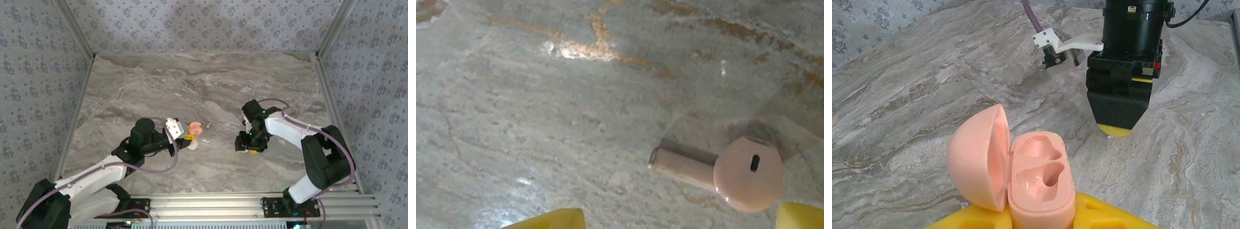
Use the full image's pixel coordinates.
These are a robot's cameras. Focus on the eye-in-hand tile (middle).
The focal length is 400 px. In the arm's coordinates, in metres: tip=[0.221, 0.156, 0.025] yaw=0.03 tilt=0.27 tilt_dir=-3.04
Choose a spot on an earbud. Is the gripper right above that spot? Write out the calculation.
Earbud: pixel (743, 173)
Where the gripper would land: (695, 183)
Offset right in the picture ≈ 0.012 m
Offset up in the picture ≈ 0.010 m
Picture right, in the arm's axes = (cos(yaw), sin(yaw)) = (cos(0.03), sin(0.03)) = (1.000, 0.030)
Picture up, in the arm's axes = (-sin(yaw), cos(yaw)) = (-0.030, 1.000)
Move = offset right · picture right + offset up · picture up = 0.012 · (1.000, 0.030) + 0.010 · (-0.030, 1.000) = (0.012, 0.010) m
Target = tip + move = (0.221, 0.156) + (0.012, 0.010) = (0.233, 0.166) m
Distance to move = √(0.012² + 0.010²) = 0.016 m
Lined up (within 0.02 m)? 0.016 < 0.02, so yes
